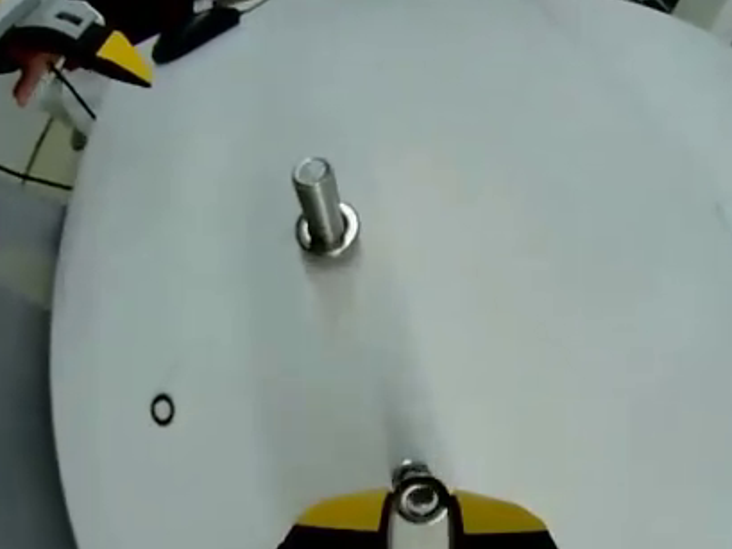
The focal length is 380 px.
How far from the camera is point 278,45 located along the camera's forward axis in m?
0.326

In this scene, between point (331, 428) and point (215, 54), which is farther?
point (215, 54)

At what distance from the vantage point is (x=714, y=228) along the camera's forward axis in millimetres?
222

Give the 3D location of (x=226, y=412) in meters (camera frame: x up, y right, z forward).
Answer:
(-0.071, -0.077, 0.186)

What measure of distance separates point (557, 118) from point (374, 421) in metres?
0.269

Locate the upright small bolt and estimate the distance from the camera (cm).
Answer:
(416,496), 11.1 cm

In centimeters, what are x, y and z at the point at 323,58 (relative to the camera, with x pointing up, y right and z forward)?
(20.1, -4.3, 30.9)

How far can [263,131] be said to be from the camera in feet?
0.885

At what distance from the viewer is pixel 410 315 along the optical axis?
0.203 metres

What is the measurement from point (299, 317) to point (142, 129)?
25.2cm

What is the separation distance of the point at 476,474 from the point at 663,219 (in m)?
0.235

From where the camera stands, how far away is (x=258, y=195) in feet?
0.798

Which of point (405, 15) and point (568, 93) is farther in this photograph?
point (405, 15)

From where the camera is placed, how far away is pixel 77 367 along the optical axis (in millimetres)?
202

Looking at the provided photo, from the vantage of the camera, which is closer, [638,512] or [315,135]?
[638,512]

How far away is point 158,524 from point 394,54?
397 millimetres

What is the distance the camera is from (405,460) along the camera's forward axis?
0.171 meters

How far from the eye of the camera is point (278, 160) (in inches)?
10.06
